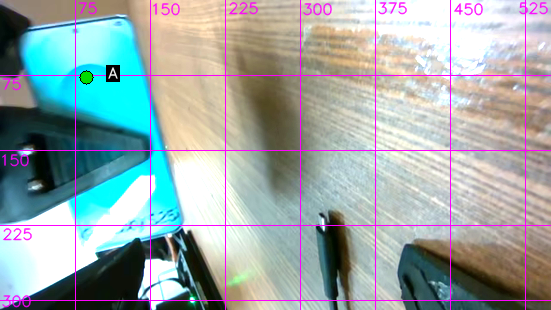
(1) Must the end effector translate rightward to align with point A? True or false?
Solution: false
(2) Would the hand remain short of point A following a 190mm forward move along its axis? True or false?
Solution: false
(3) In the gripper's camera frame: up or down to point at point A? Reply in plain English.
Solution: Up, in the camera frame.
